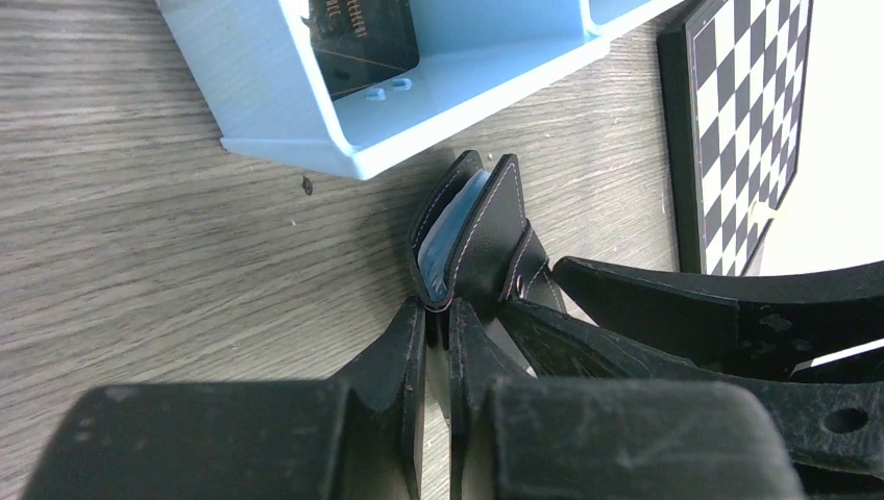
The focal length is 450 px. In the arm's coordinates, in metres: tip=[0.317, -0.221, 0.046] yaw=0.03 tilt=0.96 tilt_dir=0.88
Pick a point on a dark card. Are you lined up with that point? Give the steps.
Dark card: pixel (363, 39)
Where the gripper would land, going straight down: (375, 286)
Offset right in the picture: about -0.019 m
Offset up in the picture: about 0.081 m
Picture right, in the arm's axes = (cos(yaw), sin(yaw)) = (cos(0.03), sin(0.03)) = (1.000, 0.030)
Picture up, in the arm's axes = (-sin(yaw), cos(yaw)) = (-0.030, 1.000)
Move = offset right * picture right + offset up * picture up = -0.019 * (1.000, 0.030) + 0.081 * (-0.030, 1.000) = (-0.021, 0.080) m
Goal = tip + move = (0.317, -0.221) + (-0.021, 0.080) = (0.296, -0.141) m
Length of the move = sqrt((-0.021)^2 + 0.080^2) = 0.083 m
Lined up (within 0.02 m)? 0.083 >= 0.02, so no
